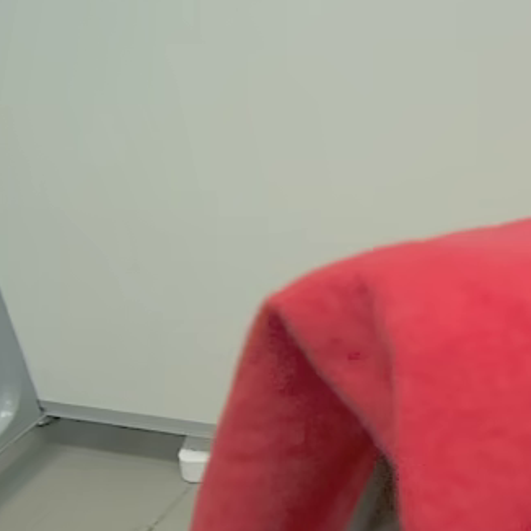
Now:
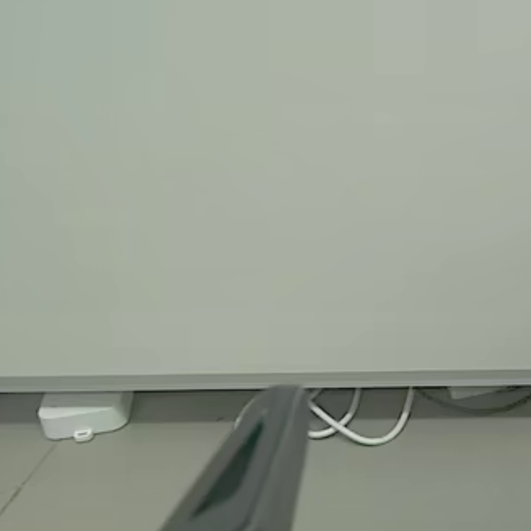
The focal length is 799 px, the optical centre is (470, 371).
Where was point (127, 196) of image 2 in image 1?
[296, 264]
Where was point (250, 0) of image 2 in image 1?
[444, 93]
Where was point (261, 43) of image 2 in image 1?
[449, 134]
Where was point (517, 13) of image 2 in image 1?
out of view
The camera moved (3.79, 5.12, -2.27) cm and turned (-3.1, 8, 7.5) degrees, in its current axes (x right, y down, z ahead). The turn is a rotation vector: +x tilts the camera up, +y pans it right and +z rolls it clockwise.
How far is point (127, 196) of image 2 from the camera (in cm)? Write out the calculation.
Same point in image 1: (296, 264)
Lens distortion: small
With the camera's turn undone = (296, 264) rotated by (3.1, -8, -7.5) degrees = (157, 247)
Parallax in y = 247 - 196 = 51 px
Pixels from centre = 247 - 371 = -124 px
Depth = (focal length · move down - pixels from centre · move ahead) / parallax = (799 · 5.12 - (-124) · (-2.27)) / 51 = (4090.88 - 281.48) / 51 = 3809.4 / 51 = 74.7 cm
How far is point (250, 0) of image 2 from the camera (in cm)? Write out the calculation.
Same point in image 1: (444, 93)
Lens distortion: small
With the camera's turn undone = (444, 93) rotated by (3.1, -8, -7.5) degrees = (289, 52)
Parallax in y = 52 - 0 = 52 px
Pixels from centre = 52 - 371 = -319 px
Depth = (focal length · move down - pixels from centre · move ahead) / parallax = (799 · 5.12 - (-319) · (-2.27)) / 52 = (4090.88 - 724.13) / 52 = 3366.75 / 52 = 64.7 cm
